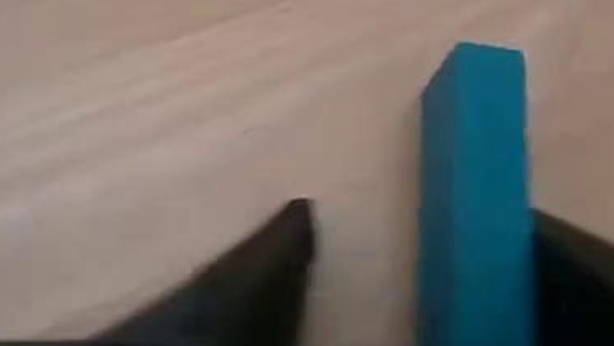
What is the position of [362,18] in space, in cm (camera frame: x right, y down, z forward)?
(1.2, -3.3, 11.3)

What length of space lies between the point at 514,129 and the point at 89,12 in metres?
0.084

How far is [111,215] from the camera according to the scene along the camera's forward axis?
99 mm

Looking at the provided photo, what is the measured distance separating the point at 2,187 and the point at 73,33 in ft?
0.103

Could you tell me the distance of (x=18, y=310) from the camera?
0.094 m

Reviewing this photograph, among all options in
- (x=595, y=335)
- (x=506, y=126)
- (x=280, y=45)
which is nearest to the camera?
(x=595, y=335)

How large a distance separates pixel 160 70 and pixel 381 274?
0.190 feet

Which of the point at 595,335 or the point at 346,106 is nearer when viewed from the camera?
the point at 595,335

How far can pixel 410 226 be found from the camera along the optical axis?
0.104 m

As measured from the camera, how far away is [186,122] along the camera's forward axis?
10.4cm

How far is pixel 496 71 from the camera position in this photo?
9.0cm

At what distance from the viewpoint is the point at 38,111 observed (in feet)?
0.333

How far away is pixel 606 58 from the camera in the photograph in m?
0.119

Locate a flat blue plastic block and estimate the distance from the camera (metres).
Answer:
(476, 226), 0.084 metres

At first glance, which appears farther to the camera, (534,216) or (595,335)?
(534,216)

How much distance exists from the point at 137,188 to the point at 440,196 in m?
0.054

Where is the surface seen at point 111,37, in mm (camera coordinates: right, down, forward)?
(-38, -27, 106)

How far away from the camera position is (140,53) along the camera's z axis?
106 millimetres
